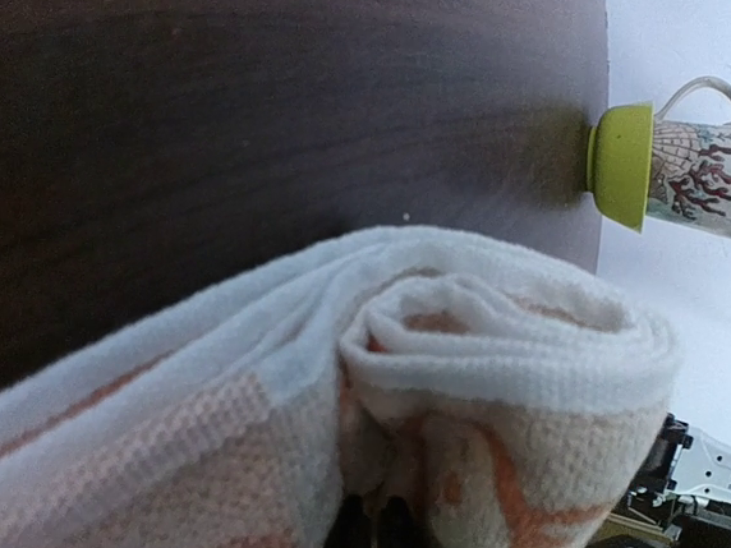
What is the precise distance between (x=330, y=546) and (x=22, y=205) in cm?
7.1

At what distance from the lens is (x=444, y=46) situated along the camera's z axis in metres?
0.103

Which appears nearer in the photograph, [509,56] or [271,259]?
[271,259]

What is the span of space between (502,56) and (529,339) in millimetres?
118

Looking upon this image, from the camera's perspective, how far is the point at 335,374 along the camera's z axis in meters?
0.060

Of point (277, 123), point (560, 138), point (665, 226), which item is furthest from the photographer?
point (665, 226)

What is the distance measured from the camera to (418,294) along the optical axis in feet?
0.228

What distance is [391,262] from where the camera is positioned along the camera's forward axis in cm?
7.3

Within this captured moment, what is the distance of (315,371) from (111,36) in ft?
0.167

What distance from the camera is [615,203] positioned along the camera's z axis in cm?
29.3

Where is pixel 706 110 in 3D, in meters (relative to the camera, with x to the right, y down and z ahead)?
(0.404, -0.201, 0.378)

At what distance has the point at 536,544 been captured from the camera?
5.3cm

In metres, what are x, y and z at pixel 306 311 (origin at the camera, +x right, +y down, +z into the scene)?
(-0.009, 0.005, 0.061)

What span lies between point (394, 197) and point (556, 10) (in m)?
0.186

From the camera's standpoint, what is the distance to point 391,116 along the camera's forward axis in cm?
9.0

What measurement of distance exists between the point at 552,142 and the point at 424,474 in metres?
0.196

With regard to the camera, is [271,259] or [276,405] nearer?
[276,405]

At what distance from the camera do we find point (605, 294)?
7.0cm

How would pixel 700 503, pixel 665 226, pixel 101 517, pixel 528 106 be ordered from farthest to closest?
pixel 665 226, pixel 700 503, pixel 528 106, pixel 101 517

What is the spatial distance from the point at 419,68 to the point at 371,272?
0.057 m

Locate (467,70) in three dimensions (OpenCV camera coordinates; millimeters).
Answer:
(30, -60, 115)

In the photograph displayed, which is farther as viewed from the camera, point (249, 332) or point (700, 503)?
point (700, 503)

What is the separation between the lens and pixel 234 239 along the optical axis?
0.209 ft
